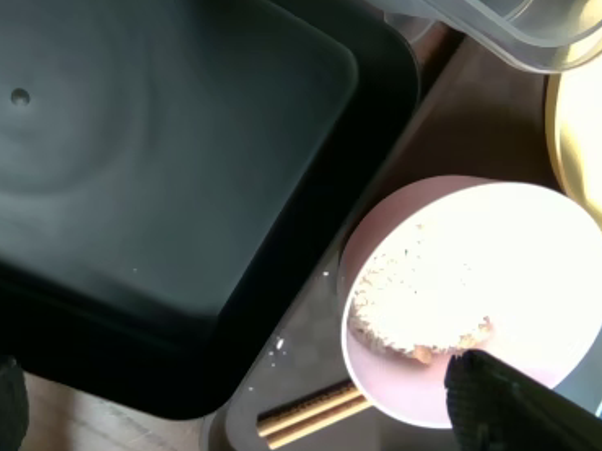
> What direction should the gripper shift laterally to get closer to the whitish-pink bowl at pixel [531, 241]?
right
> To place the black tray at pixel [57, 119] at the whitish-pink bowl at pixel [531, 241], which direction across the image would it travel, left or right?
right
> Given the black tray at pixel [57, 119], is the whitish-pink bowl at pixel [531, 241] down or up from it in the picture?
down
